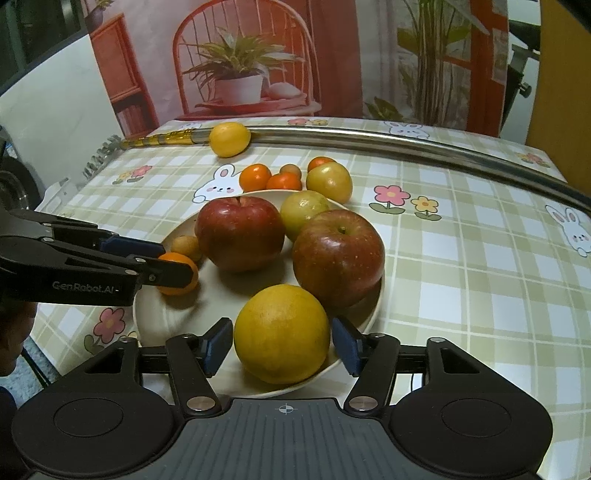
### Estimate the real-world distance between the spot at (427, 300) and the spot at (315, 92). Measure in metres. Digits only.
0.637

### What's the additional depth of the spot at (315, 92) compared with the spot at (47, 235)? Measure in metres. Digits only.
0.494

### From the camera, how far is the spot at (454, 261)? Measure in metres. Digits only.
0.212

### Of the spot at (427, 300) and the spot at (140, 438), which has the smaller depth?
spot at (140, 438)

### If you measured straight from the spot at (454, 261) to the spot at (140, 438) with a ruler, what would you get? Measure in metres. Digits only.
0.251

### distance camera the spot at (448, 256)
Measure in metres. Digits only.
0.217

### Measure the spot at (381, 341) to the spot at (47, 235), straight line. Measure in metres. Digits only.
0.199

